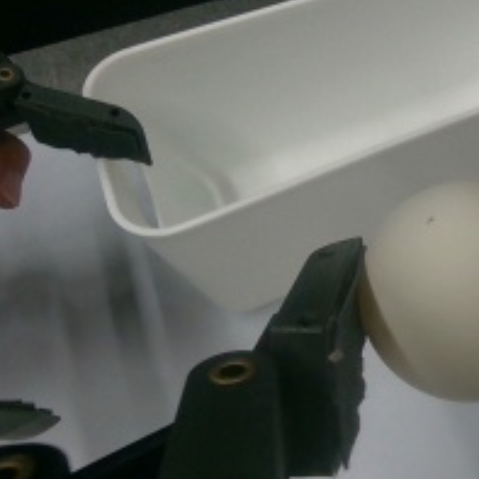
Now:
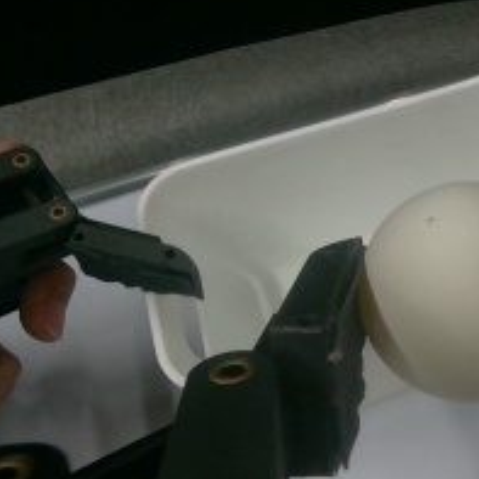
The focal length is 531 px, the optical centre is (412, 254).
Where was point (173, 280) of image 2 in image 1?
[120, 137]
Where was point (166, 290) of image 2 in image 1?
[115, 155]
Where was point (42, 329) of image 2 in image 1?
[0, 195]
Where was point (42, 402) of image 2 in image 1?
[12, 300]
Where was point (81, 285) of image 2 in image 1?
[44, 197]
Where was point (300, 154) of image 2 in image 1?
[240, 43]
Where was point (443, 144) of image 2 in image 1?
[379, 39]
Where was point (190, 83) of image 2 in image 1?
hidden
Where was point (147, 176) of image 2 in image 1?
hidden
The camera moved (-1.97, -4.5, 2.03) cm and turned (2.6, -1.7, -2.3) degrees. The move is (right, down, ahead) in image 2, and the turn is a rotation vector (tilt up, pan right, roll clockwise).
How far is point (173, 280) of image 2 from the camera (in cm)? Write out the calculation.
In image 1: (120, 137)
Lens distortion: small
Corrected for the turn = (120, 137) rotated by (-2.6, 1.7, 2.3) degrees = (147, 153)
Disparity in y = 153 − 280 = -127 px
Pixels from centre = 153 − 254 = -101 px
Depth = (focal length × move down − pixels from centre × move ahead) ÷ disparity = (531 × (-4.5) − (-101) × 2.03) ÷ (-127) = (-2389.5 − (-205.03)) ÷ (-127) = -2184.47 ÷ (-127) = 17.2 cm
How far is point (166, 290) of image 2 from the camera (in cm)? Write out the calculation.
In image 1: (115, 155)
Lens distortion: small
Corrected for the turn = (115, 155) rotated by (-2.6, 1.7, 2.3) degrees = (141, 170)
Disparity in y = 170 − 290 = -120 px
Pixels from centre = 170 − 254 = -84 px
Depth = (focal length × move down − pixels from centre × move ahead) ÷ disparity = (531 × (-4.5) − (-84) × 2.03) ÷ (-120) = (-2389.5 − (-170.52)) ÷ (-120) = -2218.98 ÷ (-120) = 18.5 cm
